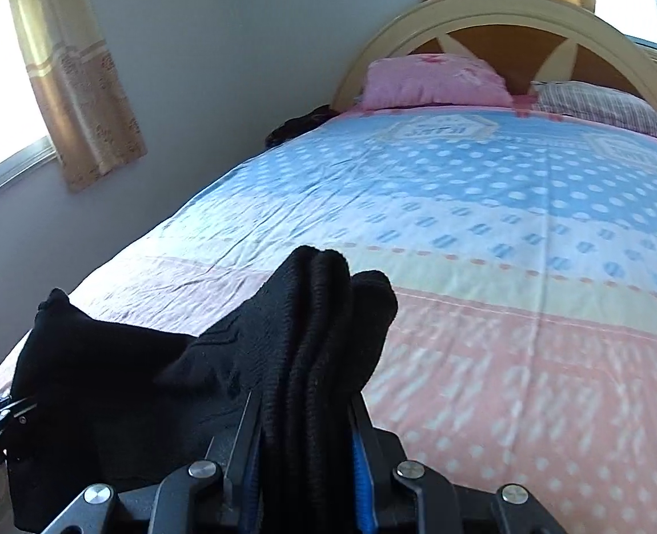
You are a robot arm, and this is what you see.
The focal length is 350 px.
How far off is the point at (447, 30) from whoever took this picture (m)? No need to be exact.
About 1.33 m.
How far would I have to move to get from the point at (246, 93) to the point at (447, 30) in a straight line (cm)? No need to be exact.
It's about 121 cm.
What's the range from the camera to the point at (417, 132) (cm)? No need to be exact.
Maybe 92 cm.
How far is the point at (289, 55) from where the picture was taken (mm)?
I'd say 1822 mm.
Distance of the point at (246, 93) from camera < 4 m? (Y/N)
Y
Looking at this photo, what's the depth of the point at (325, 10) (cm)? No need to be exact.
157 cm, roughly.
